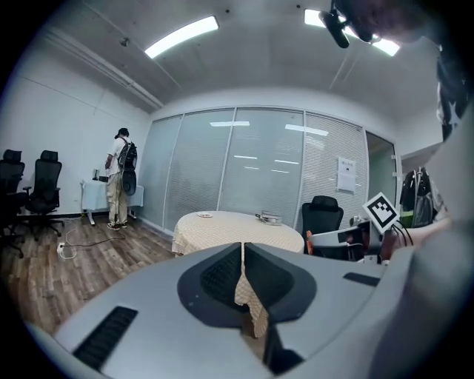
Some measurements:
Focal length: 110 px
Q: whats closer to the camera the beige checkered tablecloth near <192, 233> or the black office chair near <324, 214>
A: The beige checkered tablecloth
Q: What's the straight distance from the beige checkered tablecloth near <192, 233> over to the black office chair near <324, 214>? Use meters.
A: About 1.409 m
